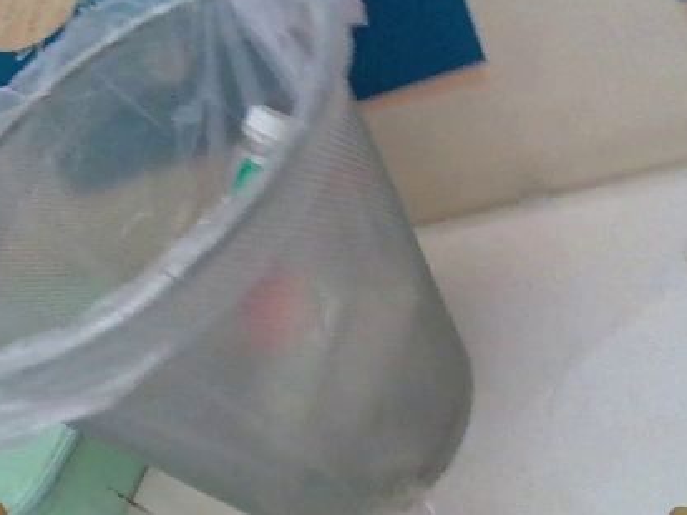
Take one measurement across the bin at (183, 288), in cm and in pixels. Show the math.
Physical span ≈ 35.6 cm
Opposite edges: (21, 71), (402, 498)
Span in pixels = sqrt((402 - 21)^2 + (498 - 71)^2) = 572 px
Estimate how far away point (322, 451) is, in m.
0.348
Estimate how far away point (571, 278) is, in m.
0.487
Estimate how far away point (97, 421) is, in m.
0.280
